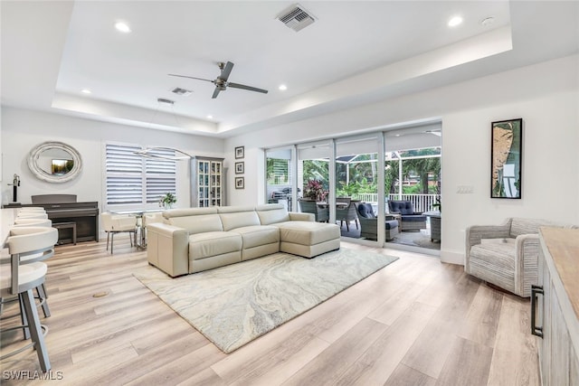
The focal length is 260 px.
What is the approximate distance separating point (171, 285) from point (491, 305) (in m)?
3.45

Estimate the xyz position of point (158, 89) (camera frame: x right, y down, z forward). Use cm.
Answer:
(-249, -196, 494)

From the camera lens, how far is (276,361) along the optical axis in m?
1.79

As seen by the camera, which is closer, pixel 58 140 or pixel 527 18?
pixel 527 18

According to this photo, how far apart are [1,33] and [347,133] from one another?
4966 millimetres

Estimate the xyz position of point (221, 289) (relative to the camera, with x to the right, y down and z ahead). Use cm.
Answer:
(-77, 110, 294)

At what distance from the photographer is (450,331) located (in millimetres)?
2125

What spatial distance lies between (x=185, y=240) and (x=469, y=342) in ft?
10.2

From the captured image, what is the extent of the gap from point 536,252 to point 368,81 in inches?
123

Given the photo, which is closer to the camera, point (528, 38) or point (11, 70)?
point (528, 38)

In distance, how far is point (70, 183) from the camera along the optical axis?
18.6ft

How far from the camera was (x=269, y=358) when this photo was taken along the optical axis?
1814 mm

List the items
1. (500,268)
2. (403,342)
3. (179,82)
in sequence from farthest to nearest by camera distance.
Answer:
(179,82), (500,268), (403,342)

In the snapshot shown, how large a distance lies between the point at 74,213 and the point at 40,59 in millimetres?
3208

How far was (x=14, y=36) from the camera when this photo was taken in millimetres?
2678

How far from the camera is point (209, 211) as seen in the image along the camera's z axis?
4312 millimetres

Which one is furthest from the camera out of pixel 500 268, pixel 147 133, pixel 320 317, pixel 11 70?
pixel 147 133

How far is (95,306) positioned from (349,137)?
4938mm

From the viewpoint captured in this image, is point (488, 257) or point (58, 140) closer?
point (488, 257)

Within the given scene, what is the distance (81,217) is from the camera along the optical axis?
219 inches

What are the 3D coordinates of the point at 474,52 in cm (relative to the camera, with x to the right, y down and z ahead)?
(229, -174, 322)

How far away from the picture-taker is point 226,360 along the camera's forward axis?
179cm

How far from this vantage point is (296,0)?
2588 mm
